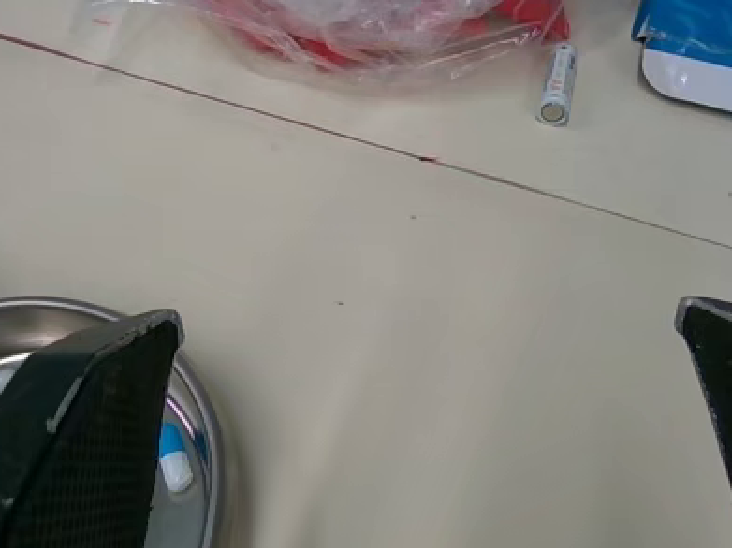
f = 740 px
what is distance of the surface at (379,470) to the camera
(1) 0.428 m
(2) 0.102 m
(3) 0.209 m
3
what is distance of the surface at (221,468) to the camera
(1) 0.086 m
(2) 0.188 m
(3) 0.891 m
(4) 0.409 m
2
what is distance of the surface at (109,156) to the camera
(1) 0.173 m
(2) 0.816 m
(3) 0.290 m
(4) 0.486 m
3
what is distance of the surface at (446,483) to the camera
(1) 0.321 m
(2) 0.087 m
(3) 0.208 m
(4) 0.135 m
3
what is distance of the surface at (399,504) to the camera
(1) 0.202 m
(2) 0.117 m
1
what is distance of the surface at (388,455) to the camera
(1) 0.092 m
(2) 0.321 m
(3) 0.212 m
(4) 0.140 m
3
